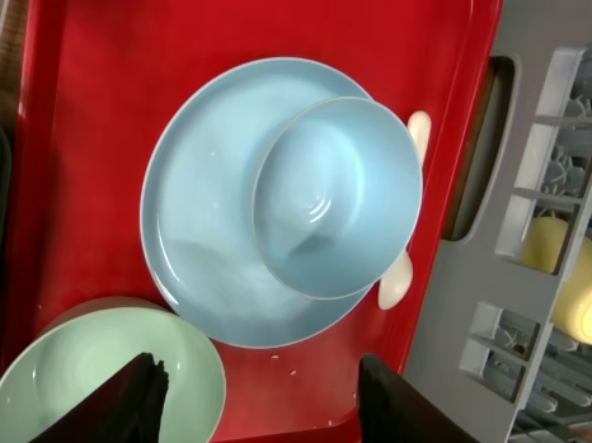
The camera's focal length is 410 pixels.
How far does the dishwasher rack at (560, 164) sit to either side of the jaws?
21 centimeters to the right
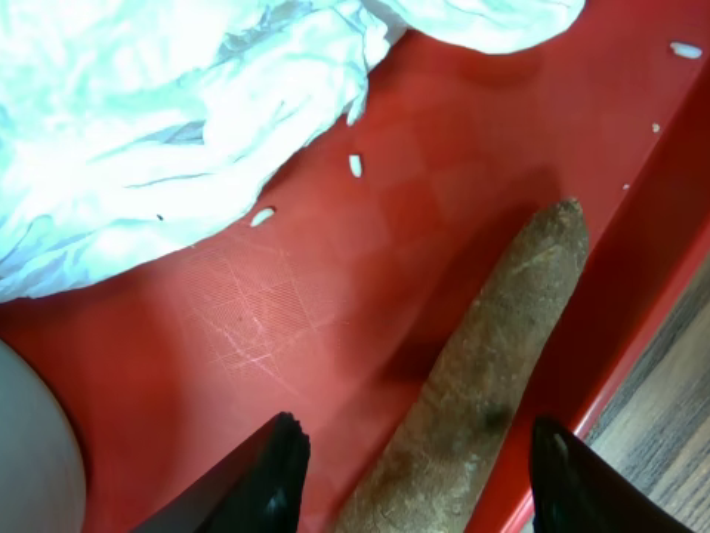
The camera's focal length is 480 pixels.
How far does the red serving tray at (293, 317) sit to either side of the jaws?
3 centimeters to the left
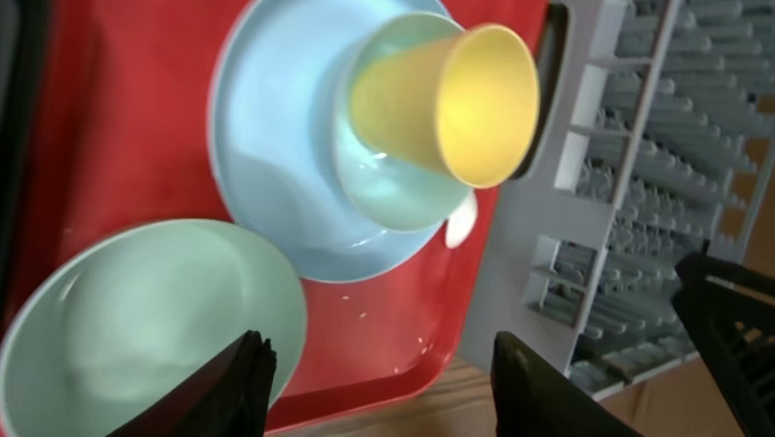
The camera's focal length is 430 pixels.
How far does the red serving tray at (118, 166) sit to either side of the jaws?
12 centimeters to the left
